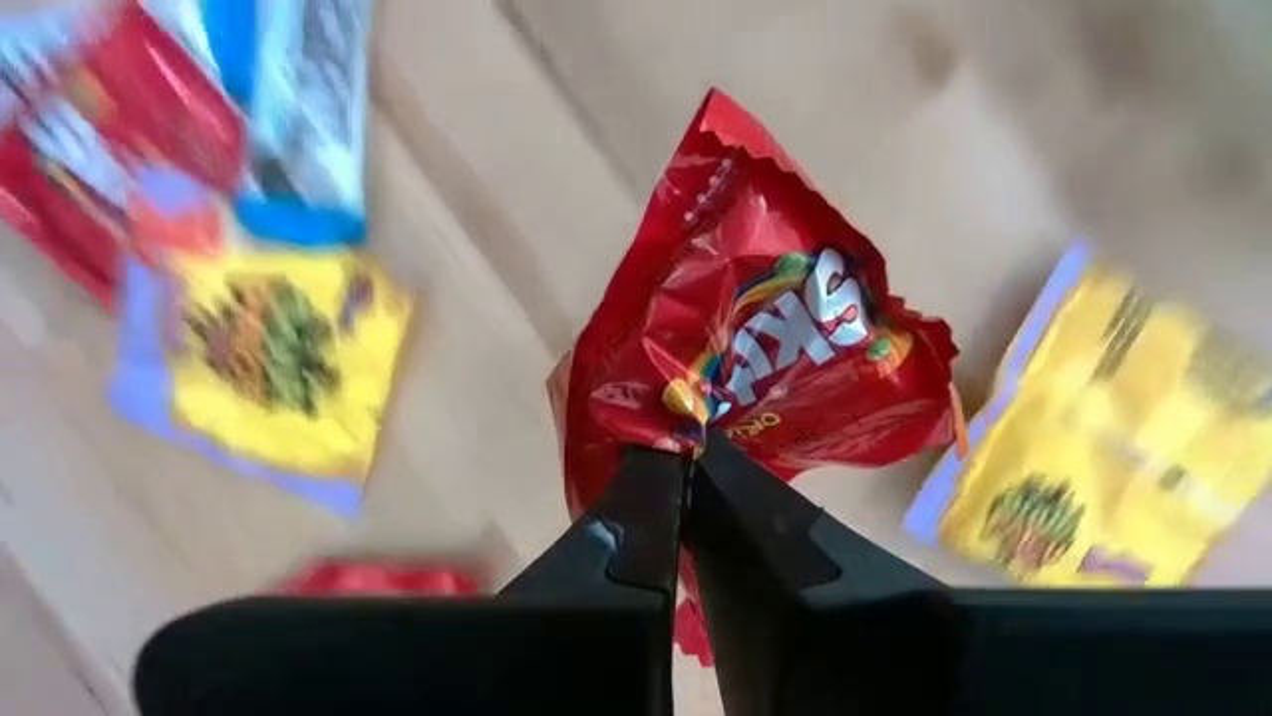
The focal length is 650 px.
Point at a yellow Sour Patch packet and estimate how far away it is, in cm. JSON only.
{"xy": [1115, 468], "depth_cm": 15.8}
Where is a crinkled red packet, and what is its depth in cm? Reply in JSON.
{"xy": [752, 339], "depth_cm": 10.4}
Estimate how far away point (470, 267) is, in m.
0.180
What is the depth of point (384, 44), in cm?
17.6
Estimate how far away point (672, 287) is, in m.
0.098
